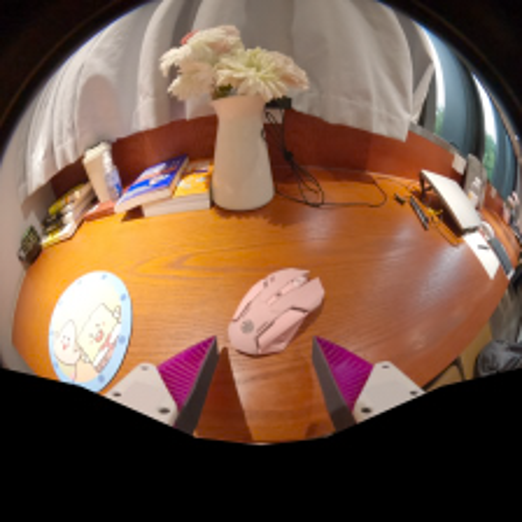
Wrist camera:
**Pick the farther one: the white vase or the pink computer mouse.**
white vase

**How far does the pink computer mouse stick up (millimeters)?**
39

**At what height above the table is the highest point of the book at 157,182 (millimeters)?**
62

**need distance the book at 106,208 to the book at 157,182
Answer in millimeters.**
174

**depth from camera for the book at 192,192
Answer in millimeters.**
369

